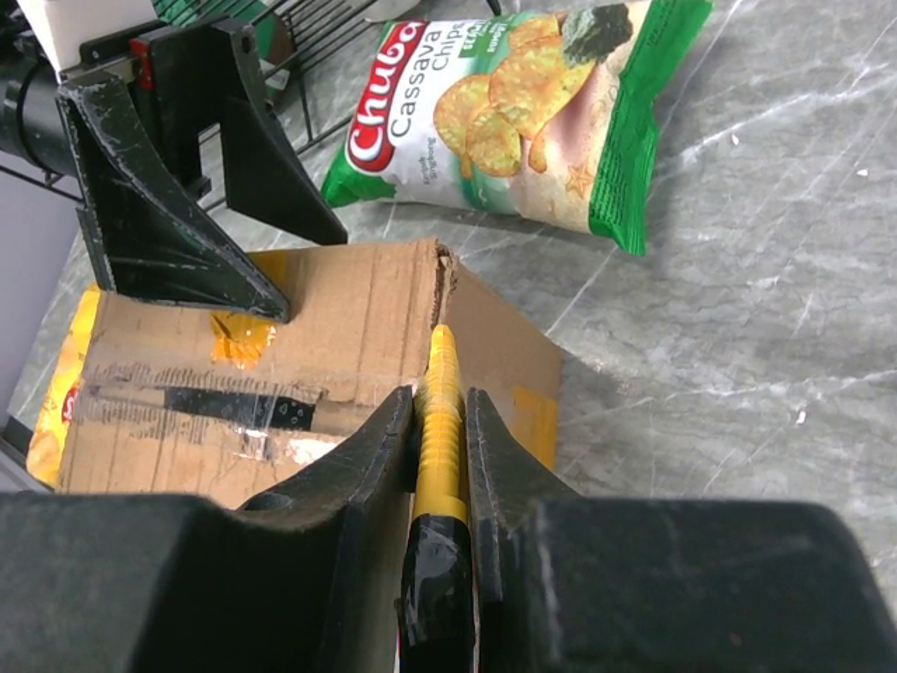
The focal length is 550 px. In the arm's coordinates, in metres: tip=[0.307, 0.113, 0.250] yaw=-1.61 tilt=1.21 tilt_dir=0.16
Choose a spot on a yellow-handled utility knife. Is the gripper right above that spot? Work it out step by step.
Yellow-handled utility knife: pixel (443, 368)
Going straight down, the gripper lands at: (625, 455)
Offset right in the image ~ 0.001 m
Offset up in the image ~ 0.009 m
Image right, in the arm's axes = (cos(yaw), sin(yaw)) = (cos(-1.61), sin(-1.61)) = (-0.039, -0.999)
Image up, in the arm's axes = (-sin(yaw), cos(yaw)) = (0.999, -0.039)
Move = offset right * image right + offset up * image up = 0.001 * (-0.039, -0.999) + 0.009 * (0.999, -0.039) = (0.009, -0.001) m
Goal = tip + move = (0.307, 0.113) + (0.009, -0.001) = (0.316, 0.112) m
Distance to move = sqrt(0.009**2 + (-0.001)**2) = 0.009 m
Lined up (within 0.02 m)? 0.009 < 0.02, so yes
